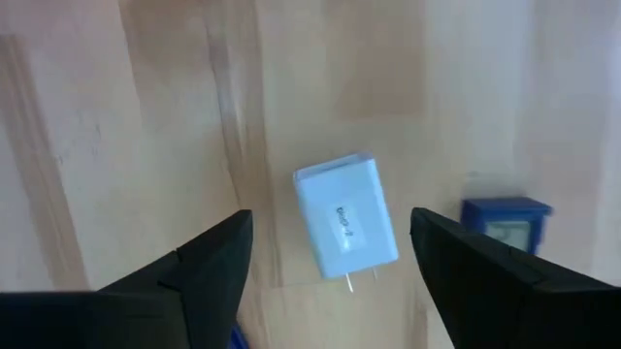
The distance from the white charger cube near <346, 226> to the surface at <500, 164> is 8.7cm.
The distance from the surface at <543, 65> to the surface at <200, 30> is 16.1cm.
The distance from the surface at <150, 166> to the surface at <513, 310> is 15.2cm.
The distance from the surface at <390, 111> to the surface at <198, 251> is 11.2cm.
The distance from the camera to the white charger cube near <346, 226> is 13.7cm.
The surface at <200, 30> sits 14.1cm from the camera.
The z-distance from the camera to the surface at <198, 251> is 7.4cm.
Between the surface at <543, 65> and the surface at <513, 310>, the one that lies farther from the camera is the surface at <543, 65>.
